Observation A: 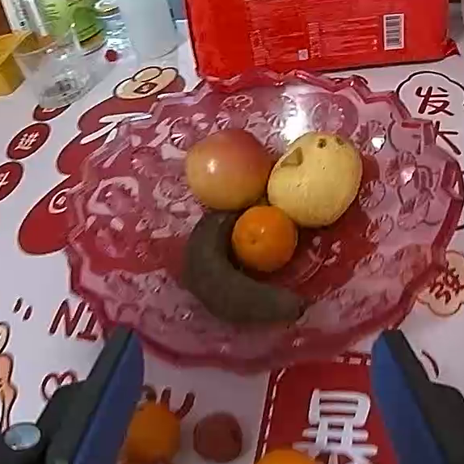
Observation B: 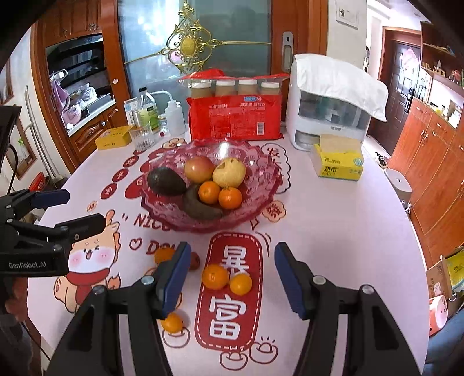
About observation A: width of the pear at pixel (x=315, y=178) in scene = 2.4 inches
